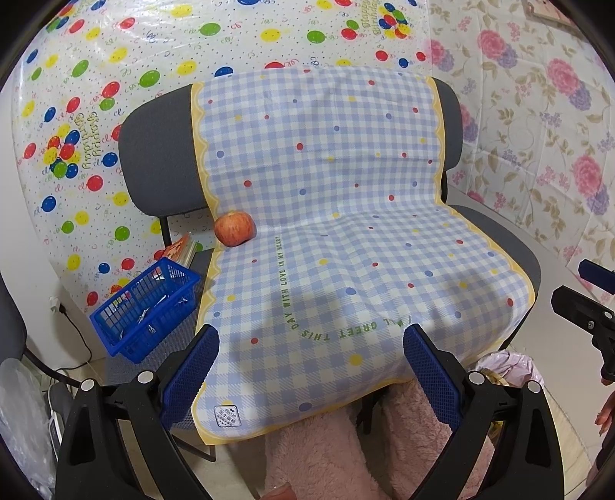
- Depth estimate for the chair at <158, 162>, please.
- ~0.382 metres
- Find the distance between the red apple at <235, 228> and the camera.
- ~0.440 metres
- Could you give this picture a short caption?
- A red apple rests on a checked cloth draped over dark chairs, with a blue basket beside it.
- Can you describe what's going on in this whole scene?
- A blue and white checked cloth with a yellow edge is draped over dark grey seats, with a reddish apple on it and a blue plastic basket to the left. Behind are a sheet with colourful dots and another with a pink floral pattern. Dark gripper fingers with blue pads reach in from the bottom, and someone's fuzzy pink-clad legs show below the cloth.
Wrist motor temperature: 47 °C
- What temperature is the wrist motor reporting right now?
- The wrist motor is reporting 47 °C.
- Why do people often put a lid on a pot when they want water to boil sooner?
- A lid traps heat and steam, so the water warms up faster.
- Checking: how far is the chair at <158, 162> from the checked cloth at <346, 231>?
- ~0.415 metres
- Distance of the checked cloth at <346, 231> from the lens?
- ~0.459 metres
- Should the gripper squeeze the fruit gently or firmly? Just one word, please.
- Gently
